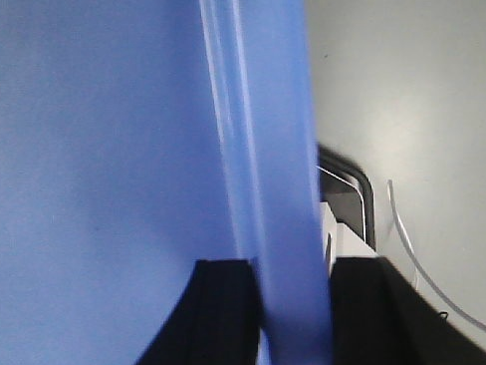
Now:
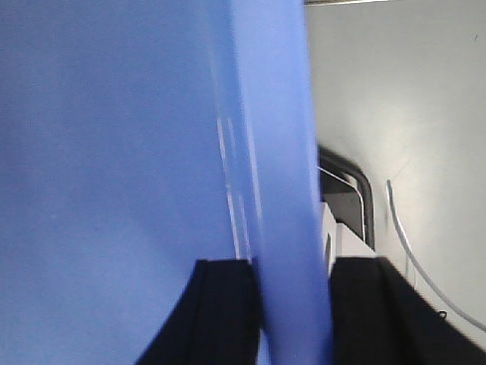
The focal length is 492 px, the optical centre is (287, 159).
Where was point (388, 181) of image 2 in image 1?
[390, 180]
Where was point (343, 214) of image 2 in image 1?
[343, 214]
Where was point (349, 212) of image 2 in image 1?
[349, 212]
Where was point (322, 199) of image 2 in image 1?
[322, 199]
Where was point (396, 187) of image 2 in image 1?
[398, 187]
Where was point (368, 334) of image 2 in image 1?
on the gripper
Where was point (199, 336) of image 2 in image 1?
on the gripper
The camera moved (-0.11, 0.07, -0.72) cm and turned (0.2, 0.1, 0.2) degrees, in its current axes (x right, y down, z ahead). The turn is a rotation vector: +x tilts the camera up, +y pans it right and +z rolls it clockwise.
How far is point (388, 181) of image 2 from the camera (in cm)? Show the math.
In image 1: (390, 180)
Lens distortion: small
Without the rotation = (390, 180) rotated by (-0.2, -0.1, -0.2) degrees = (389, 181)
Parallax in x = 389 - 388 = 1 px, too small to triangulate
Estimated depth: about 104.1 cm
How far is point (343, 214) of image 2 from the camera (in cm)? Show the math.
In image 1: (343, 214)
Lens distortion: small
Without the rotation = (343, 214) rotated by (-0.2, -0.1, -0.2) degrees = (342, 216)
Parallax in y = 216 - 214 = 2 px, too small to triangulate
Estimated depth: about 105.6 cm
